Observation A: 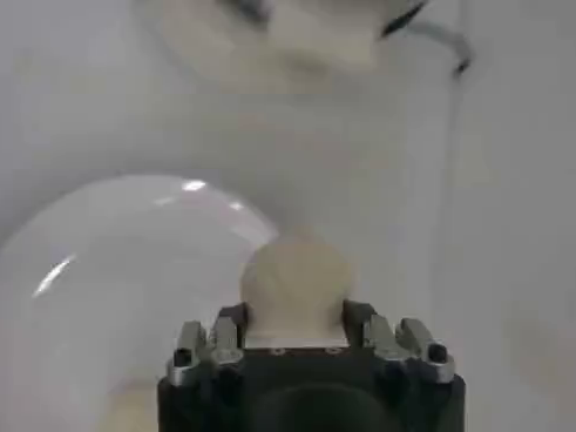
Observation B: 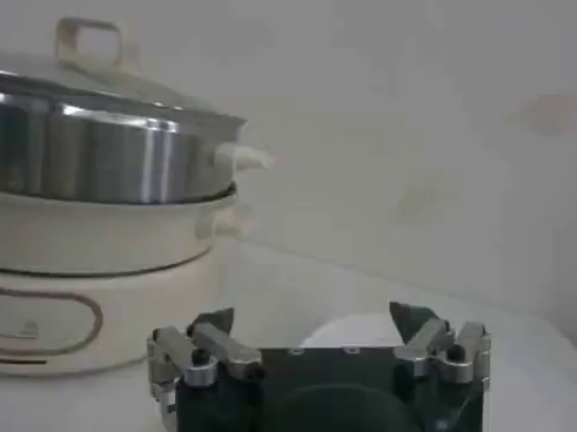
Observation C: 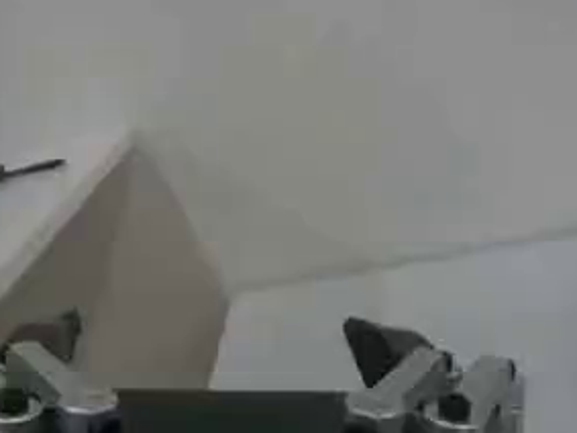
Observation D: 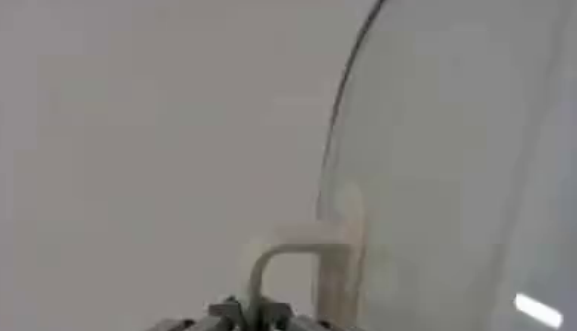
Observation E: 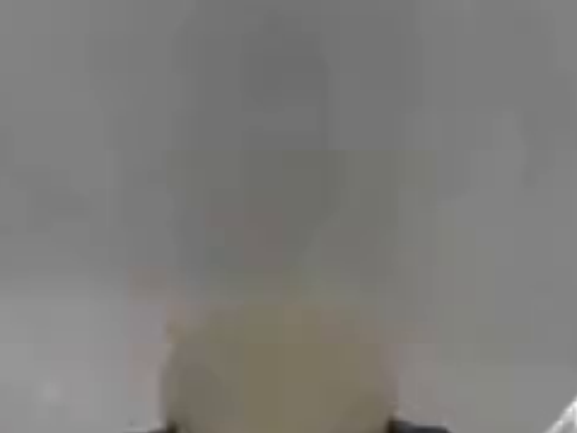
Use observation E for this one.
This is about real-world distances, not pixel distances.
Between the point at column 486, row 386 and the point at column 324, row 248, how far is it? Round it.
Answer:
Looks like 8cm.
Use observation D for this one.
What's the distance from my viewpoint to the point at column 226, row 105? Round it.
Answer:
The point at column 226, row 105 sits about 56cm away.
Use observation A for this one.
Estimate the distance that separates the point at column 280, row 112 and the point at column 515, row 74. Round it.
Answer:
40cm
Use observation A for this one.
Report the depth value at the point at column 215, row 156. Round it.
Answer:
About 41cm.
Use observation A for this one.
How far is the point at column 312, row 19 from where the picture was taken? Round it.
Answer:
I'd say 24cm.
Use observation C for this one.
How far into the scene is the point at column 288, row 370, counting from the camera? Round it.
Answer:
That's 60cm.
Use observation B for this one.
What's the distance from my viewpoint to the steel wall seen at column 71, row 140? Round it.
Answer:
Roughly 25cm from the viewpoint.
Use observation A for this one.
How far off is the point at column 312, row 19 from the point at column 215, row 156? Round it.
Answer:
My estimate is 20cm.
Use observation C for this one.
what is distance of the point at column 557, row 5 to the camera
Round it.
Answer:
Somewhere near 62cm.
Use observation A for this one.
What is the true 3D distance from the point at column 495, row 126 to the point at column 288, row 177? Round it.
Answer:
About 35cm apart.
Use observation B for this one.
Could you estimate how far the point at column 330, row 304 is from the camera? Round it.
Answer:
Close to 52cm.
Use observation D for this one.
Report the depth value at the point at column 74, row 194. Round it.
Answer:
About 57cm.
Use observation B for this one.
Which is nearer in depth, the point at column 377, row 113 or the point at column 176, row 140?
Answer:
The point at column 176, row 140, it seems.
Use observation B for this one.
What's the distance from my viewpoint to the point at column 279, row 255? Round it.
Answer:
67cm or so.
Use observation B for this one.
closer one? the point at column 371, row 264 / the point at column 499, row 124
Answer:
The point at column 499, row 124, by the look of it.
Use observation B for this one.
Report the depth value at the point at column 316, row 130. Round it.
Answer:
Its depth is about 64cm.
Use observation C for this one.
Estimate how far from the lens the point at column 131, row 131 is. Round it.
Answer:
It's about 68cm away.
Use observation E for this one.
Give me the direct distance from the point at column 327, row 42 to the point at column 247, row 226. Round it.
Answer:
Roughly 7cm.
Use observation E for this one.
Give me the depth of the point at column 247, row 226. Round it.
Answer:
Estimated at 26cm.
